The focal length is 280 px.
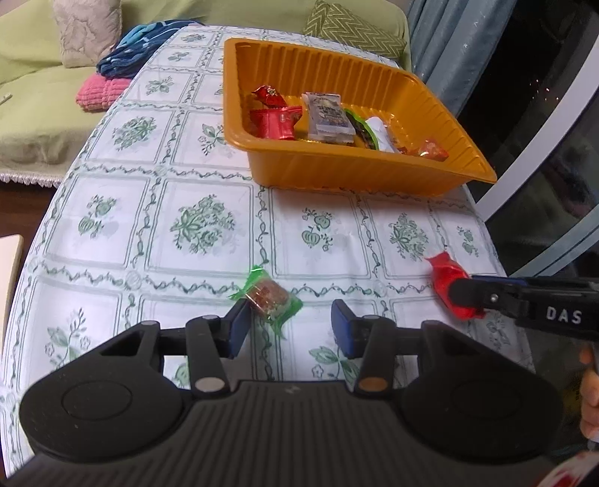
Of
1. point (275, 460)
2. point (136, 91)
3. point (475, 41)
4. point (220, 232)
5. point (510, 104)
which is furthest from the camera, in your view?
point (510, 104)

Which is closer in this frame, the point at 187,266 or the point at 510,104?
the point at 187,266

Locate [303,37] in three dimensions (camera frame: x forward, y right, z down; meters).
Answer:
(0.477, 0.024, -0.418)

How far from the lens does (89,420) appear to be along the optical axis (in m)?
0.038

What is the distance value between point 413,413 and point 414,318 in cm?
16.4

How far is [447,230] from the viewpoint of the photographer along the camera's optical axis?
0.258 metres

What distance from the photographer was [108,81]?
671 millimetres

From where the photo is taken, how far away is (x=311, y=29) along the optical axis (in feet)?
2.975

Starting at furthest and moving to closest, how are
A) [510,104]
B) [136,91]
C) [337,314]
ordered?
1. [510,104]
2. [136,91]
3. [337,314]

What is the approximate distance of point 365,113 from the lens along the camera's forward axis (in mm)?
345

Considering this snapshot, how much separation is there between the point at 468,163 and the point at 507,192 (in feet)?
2.587

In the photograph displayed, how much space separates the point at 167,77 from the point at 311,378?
37.1 cm

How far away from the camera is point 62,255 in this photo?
15.3cm

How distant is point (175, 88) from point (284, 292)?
279mm

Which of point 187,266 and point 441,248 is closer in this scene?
point 187,266

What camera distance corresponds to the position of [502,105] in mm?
936

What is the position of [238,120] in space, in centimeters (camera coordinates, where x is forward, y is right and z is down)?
(16.9, -3.5, -7.6)

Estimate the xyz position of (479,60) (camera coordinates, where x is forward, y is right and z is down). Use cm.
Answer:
(71.0, 70.6, -66.1)

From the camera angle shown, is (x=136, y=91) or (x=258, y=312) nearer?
(x=258, y=312)

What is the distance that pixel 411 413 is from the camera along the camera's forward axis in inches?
1.85

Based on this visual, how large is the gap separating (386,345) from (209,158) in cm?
21.5

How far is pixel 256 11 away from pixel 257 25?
2.60 inches

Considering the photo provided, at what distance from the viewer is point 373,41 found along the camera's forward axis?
0.876 metres
